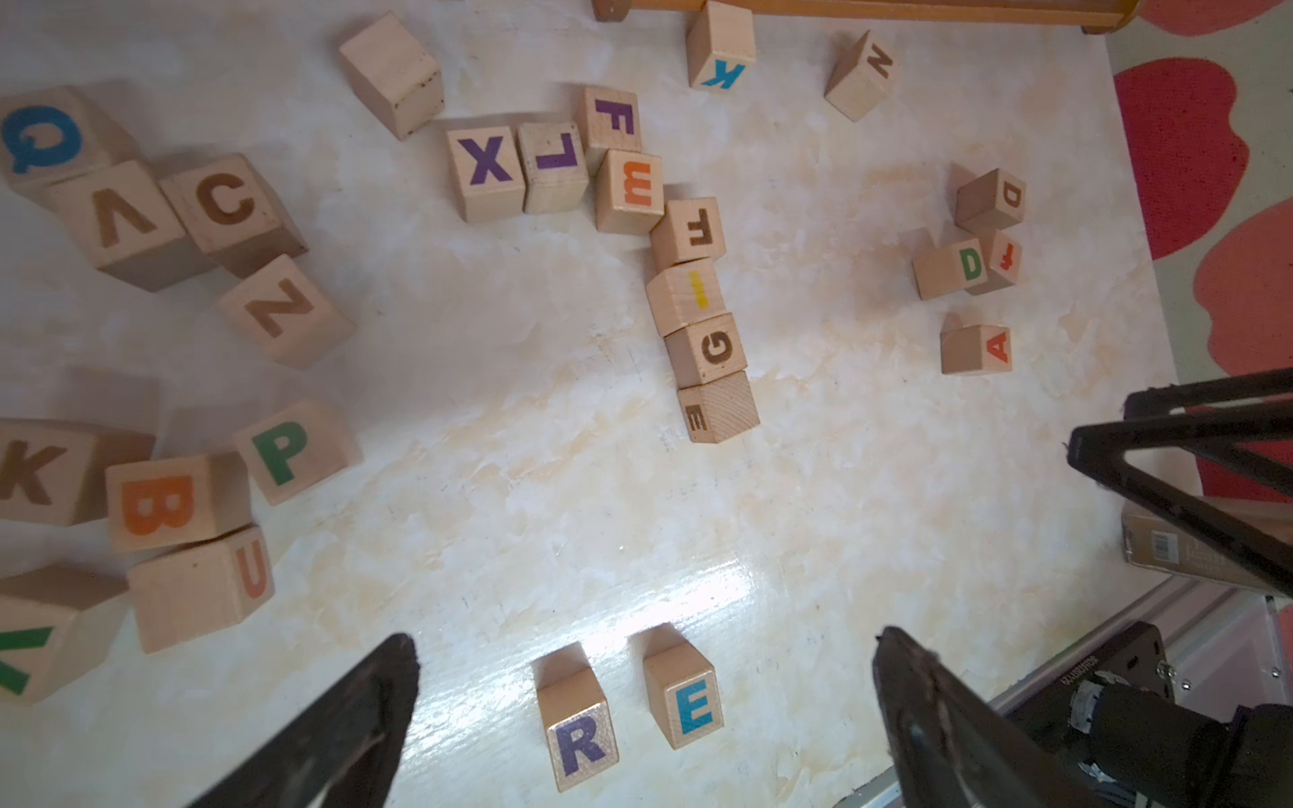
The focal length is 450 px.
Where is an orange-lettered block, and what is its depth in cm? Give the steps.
Position in the image: (177, 500)
Edges: (173, 458), (183, 543)
Size in the image = sqrt((183 - 173)^2 + (543 - 458)^2) = 86 px
True size ≈ 2.9 cm
Distance = focal length * true size / size in the image = 450 * 2.9 / 86 = 15.2 cm
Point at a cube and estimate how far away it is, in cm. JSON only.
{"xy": [280, 310], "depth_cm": 17.8}
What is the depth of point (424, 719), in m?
0.210
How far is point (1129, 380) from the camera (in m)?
0.407
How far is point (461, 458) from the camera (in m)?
0.223
